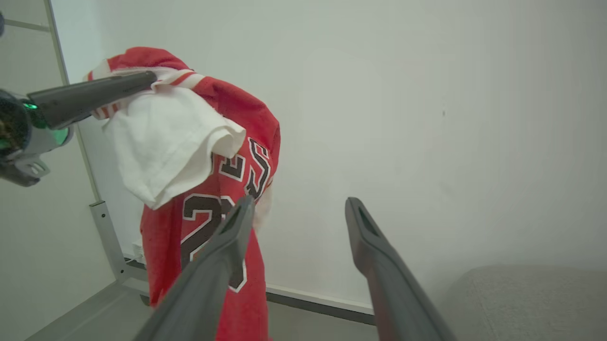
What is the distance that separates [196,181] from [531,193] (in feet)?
2.008

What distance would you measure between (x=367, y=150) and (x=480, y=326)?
380mm

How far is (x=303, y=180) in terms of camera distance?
2.060 ft

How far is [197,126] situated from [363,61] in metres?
0.446

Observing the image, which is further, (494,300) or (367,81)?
(367,81)

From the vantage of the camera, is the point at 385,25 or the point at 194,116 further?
the point at 385,25

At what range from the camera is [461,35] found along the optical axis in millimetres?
410

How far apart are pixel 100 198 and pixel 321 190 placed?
0.747m

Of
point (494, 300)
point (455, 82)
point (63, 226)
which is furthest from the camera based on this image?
point (63, 226)

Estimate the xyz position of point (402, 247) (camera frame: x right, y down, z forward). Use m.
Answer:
(0.264, 0.149, 0.580)

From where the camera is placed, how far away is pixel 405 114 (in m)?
0.488

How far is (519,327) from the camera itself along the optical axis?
274 millimetres

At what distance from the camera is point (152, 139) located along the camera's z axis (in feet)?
0.553

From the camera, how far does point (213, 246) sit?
79 mm

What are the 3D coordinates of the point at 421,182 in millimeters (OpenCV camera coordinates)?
(279, -16, 516)

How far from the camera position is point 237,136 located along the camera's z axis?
6.81 inches

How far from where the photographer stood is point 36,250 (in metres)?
0.612
